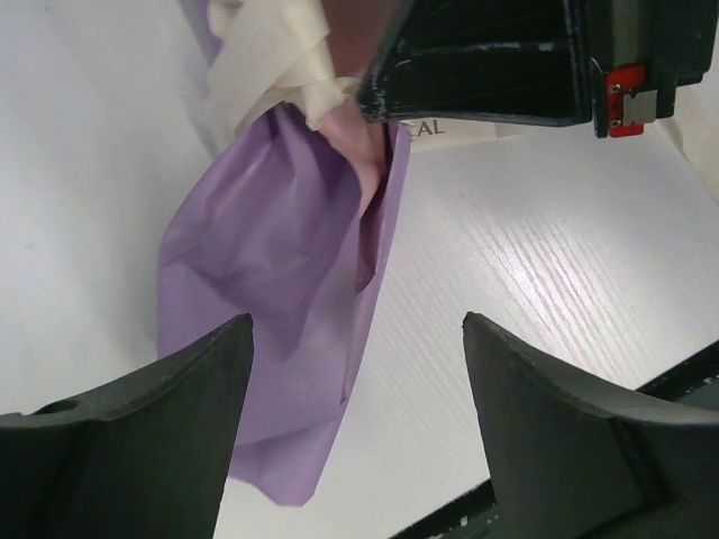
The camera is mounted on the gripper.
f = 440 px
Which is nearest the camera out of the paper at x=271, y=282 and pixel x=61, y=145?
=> That would be the paper at x=271, y=282.
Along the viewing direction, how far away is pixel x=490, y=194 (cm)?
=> Estimated at 26.7 cm.
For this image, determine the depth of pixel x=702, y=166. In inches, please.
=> Close to 10.3 in.
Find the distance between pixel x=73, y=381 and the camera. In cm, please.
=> Maybe 28.0 cm.
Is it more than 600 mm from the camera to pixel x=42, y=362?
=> no
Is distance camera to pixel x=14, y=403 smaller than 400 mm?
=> yes
